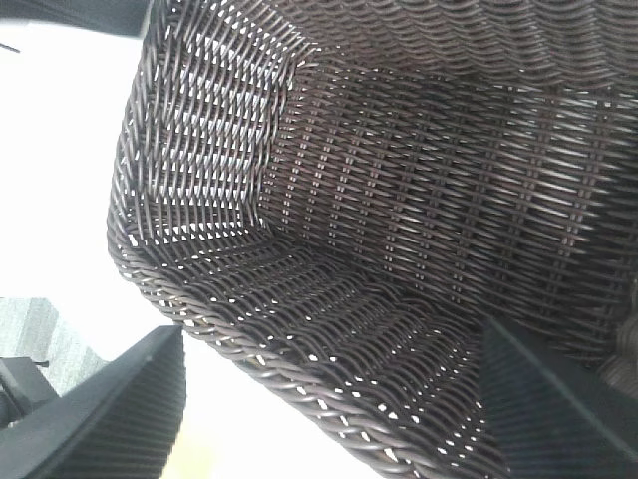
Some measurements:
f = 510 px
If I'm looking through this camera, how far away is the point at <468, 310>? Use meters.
0.263
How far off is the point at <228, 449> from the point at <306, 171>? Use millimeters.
188
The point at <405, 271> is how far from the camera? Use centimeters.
28.6
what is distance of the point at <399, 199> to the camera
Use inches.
11.7
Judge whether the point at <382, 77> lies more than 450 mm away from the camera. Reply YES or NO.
NO
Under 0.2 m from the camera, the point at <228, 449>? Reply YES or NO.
NO
